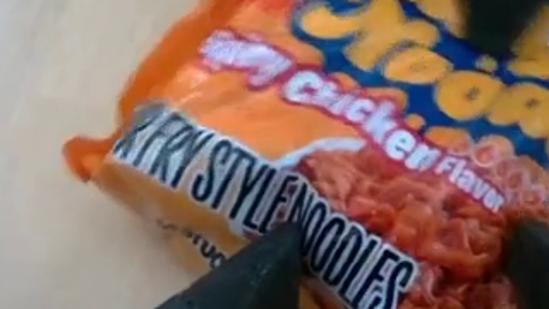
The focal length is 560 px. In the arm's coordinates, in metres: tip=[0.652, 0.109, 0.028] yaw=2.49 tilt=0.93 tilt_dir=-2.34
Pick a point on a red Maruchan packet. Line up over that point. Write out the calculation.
Red Maruchan packet: at (318, 114)
Spot straight below the gripper: (407, 256)
Gap right in the picture: about -0.019 m
Gap up in the picture: about 0.027 m
Picture right, in the arm's axes = (cos(yaw), sin(yaw)) = (cos(2.49), sin(2.49)) = (-0.795, 0.606)
Picture up, in the arm's axes = (-sin(yaw), cos(yaw)) = (-0.606, -0.795)
Move = gap right * picture right + gap up * picture up = -0.019 * (-0.795, 0.606) + 0.027 * (-0.606, -0.795) = (-0.001, -0.033) m
Target = tip + move = (0.652, 0.109) + (-0.001, -0.033) = (0.651, 0.076) m
Length of the move = sqrt((-0.001)^2 + (-0.033)^2) = 0.033 m
Lined up already (within 0.02 m)? 0.033 >= 0.02, so no
